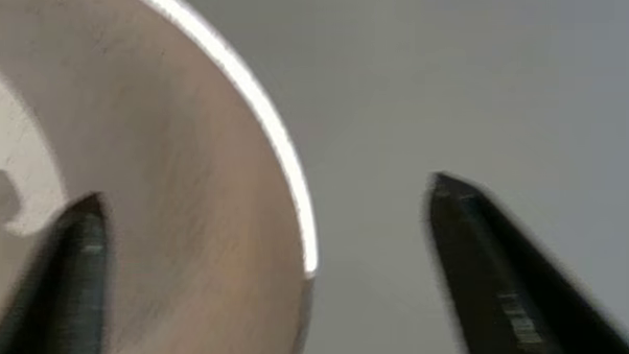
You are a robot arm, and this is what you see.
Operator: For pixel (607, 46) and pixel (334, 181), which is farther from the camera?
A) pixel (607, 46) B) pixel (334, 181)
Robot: B
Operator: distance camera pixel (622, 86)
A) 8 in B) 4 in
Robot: A
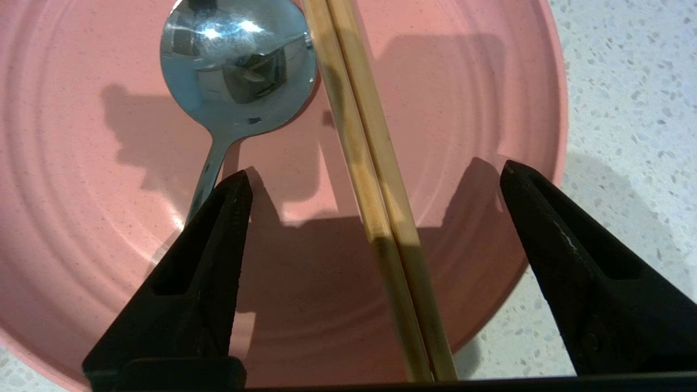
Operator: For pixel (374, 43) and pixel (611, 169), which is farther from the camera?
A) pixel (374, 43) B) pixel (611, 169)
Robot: B
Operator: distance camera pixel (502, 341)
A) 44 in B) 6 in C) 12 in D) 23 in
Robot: B
